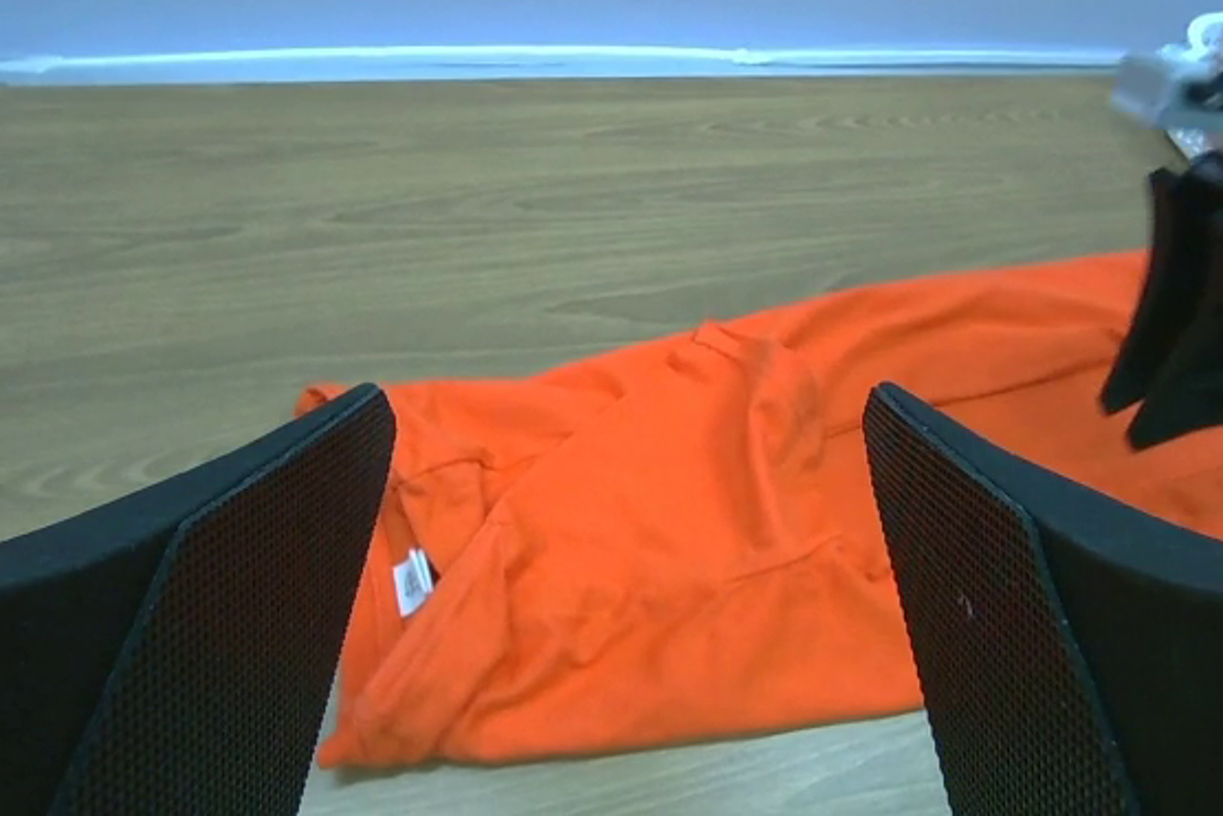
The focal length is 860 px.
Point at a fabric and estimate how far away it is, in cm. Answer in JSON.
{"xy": [645, 520], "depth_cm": 44.7}
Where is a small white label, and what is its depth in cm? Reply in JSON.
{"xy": [412, 575], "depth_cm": 40.4}
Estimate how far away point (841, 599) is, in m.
0.437
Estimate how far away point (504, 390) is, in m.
0.474
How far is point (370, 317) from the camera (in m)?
0.509
